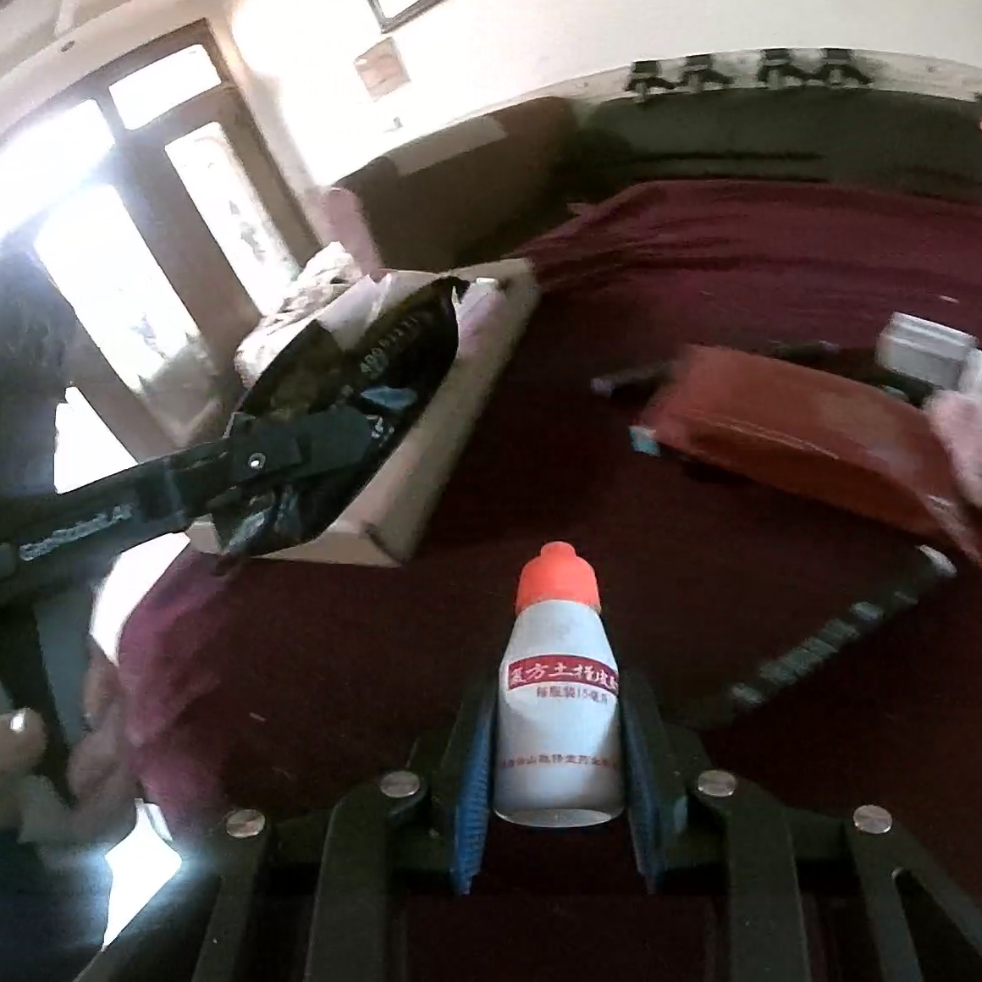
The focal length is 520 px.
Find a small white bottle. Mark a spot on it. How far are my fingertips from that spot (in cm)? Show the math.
Where the fingertips would meet: pixel (559, 693), depth ≈ 12.9 cm
Small white bottle: pixel (560, 776), depth ≈ 9.2 cm
Forward = object depth − fingertip depth = 9.2 − 12.9 = -3.7 cm
Right of the fingertips ≈ 0.0 cm
Down from the fingertips ≈ 0.6 cm
Distance = √(forward² + right² + down²) = √((-3.7)² + 0.0² + 0.6²) = 3.7 cm
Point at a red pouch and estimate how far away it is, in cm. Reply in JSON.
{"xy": [833, 439], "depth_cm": 18.0}
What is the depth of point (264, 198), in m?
2.214
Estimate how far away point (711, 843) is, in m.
0.068
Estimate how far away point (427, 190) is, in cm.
112.8
